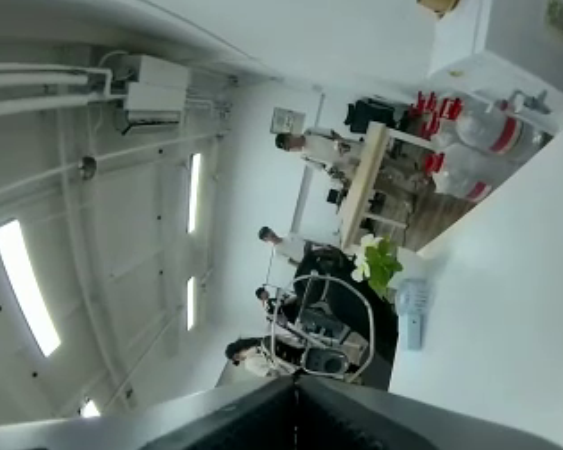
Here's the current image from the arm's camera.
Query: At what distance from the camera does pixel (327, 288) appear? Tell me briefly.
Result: About 1184 mm from the camera.
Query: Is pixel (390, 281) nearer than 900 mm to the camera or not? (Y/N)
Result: Y
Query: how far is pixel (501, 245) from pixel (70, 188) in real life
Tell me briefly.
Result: Roughly 3185 mm.
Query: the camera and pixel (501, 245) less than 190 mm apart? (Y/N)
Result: N
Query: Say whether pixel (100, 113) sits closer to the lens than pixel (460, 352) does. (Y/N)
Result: N
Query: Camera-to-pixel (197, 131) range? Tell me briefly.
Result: It's about 4084 mm away.
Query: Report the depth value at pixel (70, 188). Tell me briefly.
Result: It's roughly 2358 mm from the lens.
